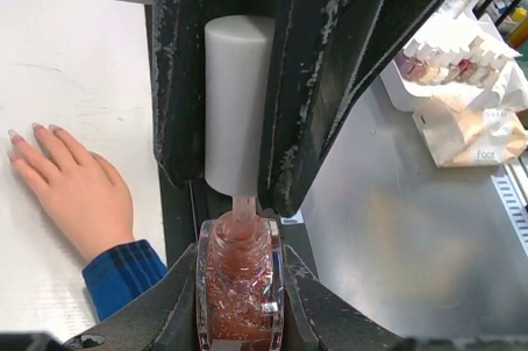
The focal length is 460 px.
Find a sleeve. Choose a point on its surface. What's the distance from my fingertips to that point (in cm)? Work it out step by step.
Where the fingertips would meet: at (242, 254), depth ≈ 14.9 cm
Sleeve: at (121, 273), depth ≈ 39.5 cm
Forward = object depth − fingertip depth = 39.5 − 14.9 = 24.6 cm
Right of the fingertips ≈ -10.7 cm
Down from the fingertips ≈ 4.5 cm
Straight-line distance = √(forward² + right² + down²) = √(24.6² + (-10.7)² + 4.5²) = 27.2 cm
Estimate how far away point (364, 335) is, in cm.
7.9
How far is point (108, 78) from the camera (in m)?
0.56
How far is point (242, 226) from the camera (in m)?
0.11
